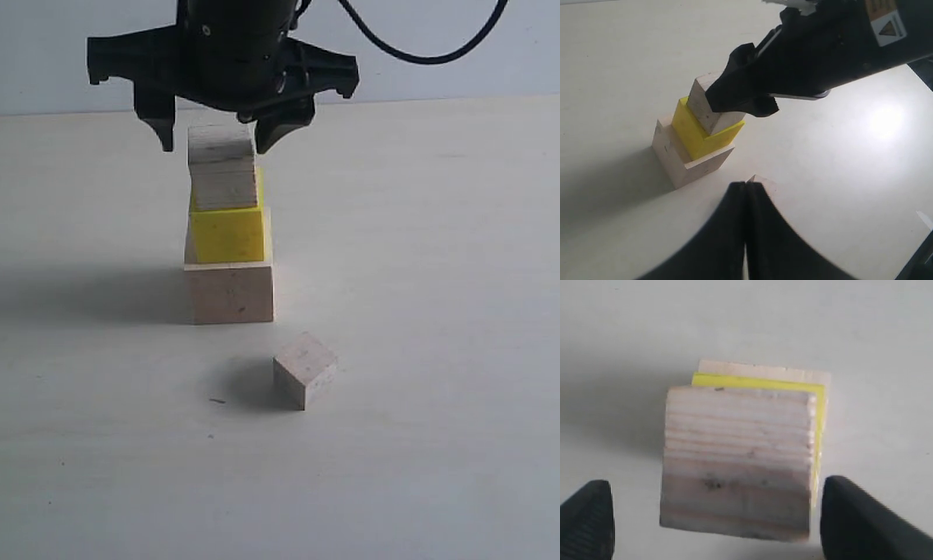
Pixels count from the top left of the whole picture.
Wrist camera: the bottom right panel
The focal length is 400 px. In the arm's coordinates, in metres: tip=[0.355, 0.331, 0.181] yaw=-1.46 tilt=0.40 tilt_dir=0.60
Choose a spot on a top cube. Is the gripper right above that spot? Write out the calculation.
Top cube: pixel (737, 461)
Where the gripper would land: (723, 497)
Offset right in the image ≈ 0.004 m
Offset up in the image ≈ 0.012 m
Image right, in the arm's axes = (cos(yaw), sin(yaw)) = (cos(-1.46), sin(-1.46)) = (0.111, -0.994)
Image up, in the arm's axes = (-sin(yaw), cos(yaw)) = (0.994, 0.111)
Move = offset right × image right + offset up × image up = 0.004 × (0.111, -0.994) + 0.012 × (0.994, 0.111) = (0.012, -0.003) m
New position = tip + move = (0.355, 0.331) + (0.012, -0.003) = (0.367, 0.328) m
Distance to move = √(0.012² + (-0.003)²) = 0.012 m
Lined up (within 0.02 m)? 0.012 < 0.02, so yes
